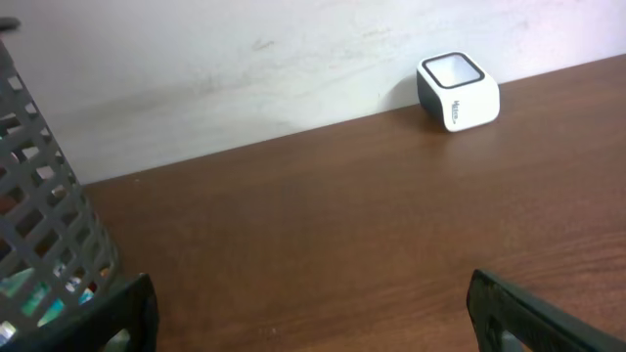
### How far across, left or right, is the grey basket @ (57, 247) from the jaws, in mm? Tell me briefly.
That's 218 millimeters left.

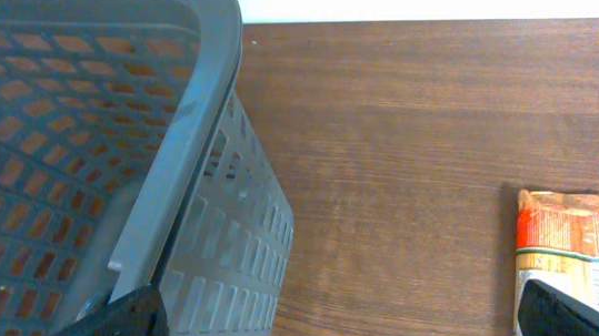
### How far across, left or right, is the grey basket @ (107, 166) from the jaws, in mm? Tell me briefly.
That's 276 millimeters left.

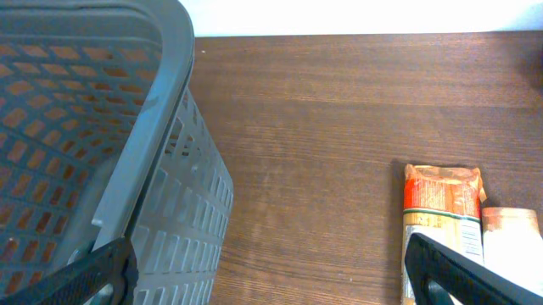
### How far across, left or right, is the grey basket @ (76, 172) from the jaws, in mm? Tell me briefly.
That's 294 millimeters left.

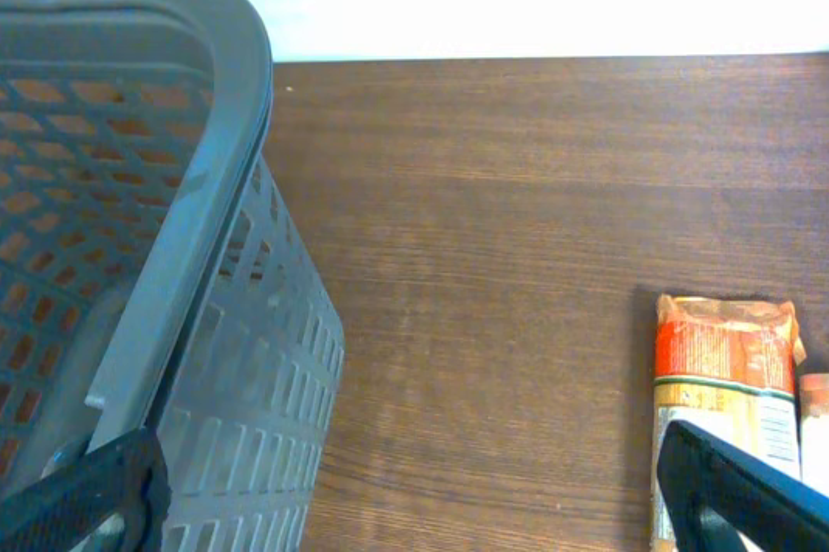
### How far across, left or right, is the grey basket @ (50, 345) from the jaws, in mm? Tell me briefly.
That's 297 millimeters left.

